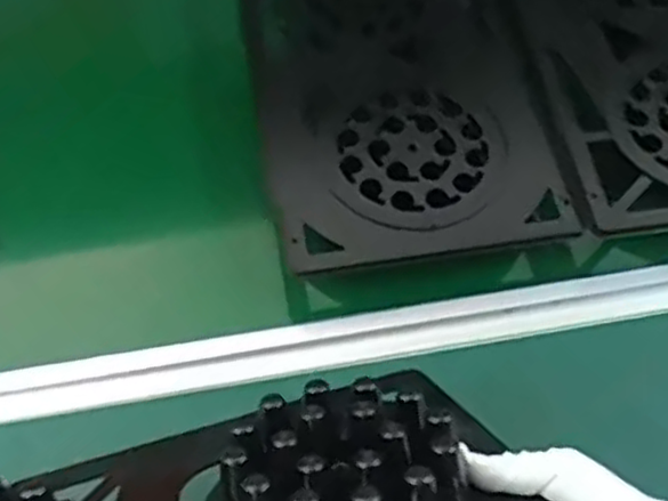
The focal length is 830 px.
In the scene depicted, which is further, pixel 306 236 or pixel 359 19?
pixel 359 19

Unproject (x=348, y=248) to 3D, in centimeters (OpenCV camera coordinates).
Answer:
(1.2, -0.2, 67.6)

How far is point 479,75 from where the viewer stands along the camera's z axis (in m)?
0.749

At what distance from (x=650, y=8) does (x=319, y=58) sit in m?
0.306

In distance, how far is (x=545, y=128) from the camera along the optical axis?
0.731 m

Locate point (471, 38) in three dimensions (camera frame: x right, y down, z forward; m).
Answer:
(0.124, -0.193, 0.774)

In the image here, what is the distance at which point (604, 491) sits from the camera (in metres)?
0.441

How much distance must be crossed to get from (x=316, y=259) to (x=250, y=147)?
0.142 meters

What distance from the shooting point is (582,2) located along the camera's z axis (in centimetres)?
78.9

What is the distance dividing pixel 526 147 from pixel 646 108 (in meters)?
0.115

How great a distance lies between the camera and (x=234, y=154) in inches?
29.59

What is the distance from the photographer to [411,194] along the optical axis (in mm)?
695

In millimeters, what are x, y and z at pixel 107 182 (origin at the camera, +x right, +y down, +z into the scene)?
(-210, -63, 763)

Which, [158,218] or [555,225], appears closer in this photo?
[555,225]

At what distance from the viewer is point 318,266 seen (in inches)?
26.26

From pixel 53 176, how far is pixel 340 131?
10.57 inches

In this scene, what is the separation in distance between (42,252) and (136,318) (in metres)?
0.107

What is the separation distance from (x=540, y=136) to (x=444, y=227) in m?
0.125

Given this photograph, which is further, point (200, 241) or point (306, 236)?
point (200, 241)

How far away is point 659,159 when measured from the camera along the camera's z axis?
2.346 ft

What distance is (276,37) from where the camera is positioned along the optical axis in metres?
0.792
